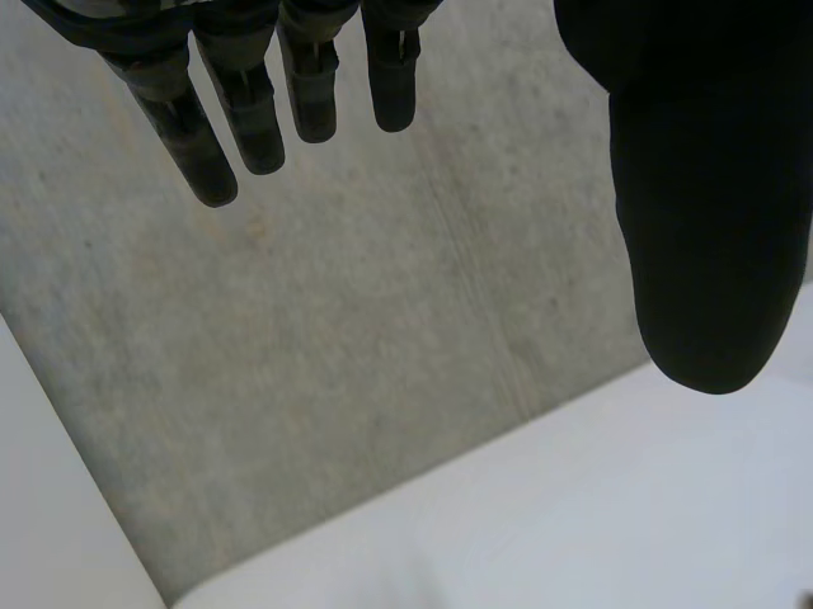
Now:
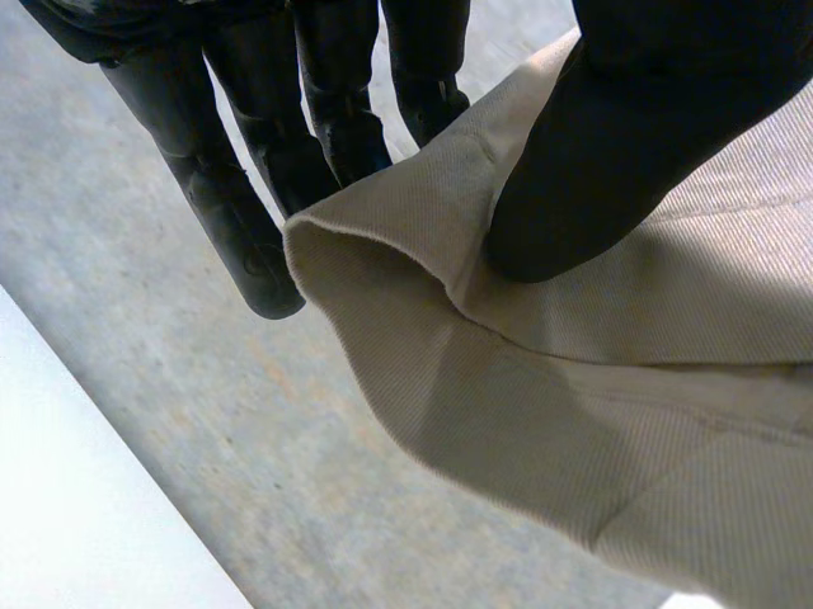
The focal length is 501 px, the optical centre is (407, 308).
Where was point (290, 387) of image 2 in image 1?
[132, 143]
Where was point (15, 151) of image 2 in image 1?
out of view
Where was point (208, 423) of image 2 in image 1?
[20, 148]
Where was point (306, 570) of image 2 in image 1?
[98, 338]
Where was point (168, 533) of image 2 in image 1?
out of view
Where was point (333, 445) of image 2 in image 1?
[164, 223]
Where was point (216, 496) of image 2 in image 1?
[11, 232]
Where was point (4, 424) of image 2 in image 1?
out of view
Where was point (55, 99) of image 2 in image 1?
out of view
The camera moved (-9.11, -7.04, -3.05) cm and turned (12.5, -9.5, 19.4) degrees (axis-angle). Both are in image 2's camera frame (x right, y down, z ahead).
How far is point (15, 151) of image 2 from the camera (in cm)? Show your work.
In image 1: out of view, so can't triangulate
Depth ≈ 75.5 cm
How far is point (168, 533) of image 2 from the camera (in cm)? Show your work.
In image 1: out of view, so can't triangulate
Depth ≈ 65.3 cm
